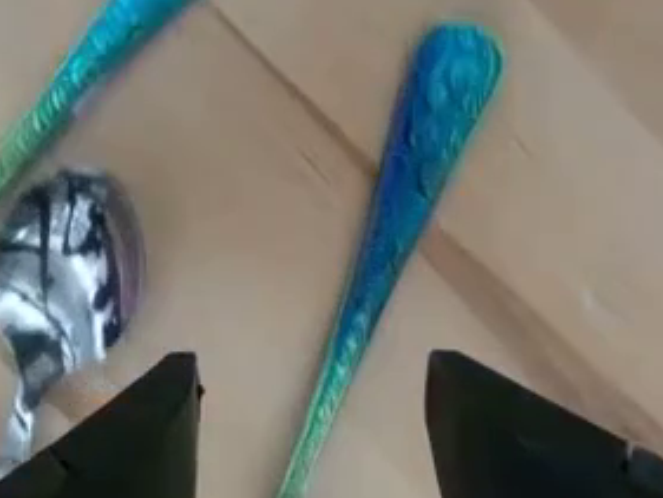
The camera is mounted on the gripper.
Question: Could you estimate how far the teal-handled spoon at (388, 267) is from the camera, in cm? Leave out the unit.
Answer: 17.9

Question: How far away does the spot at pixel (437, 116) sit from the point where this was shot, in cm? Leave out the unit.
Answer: 16.9

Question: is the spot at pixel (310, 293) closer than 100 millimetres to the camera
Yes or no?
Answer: No

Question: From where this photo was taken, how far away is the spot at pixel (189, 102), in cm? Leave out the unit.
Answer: 16.8

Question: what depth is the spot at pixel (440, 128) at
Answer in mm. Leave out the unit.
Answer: 170

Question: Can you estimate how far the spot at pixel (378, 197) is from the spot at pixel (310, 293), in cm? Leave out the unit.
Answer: 2.8

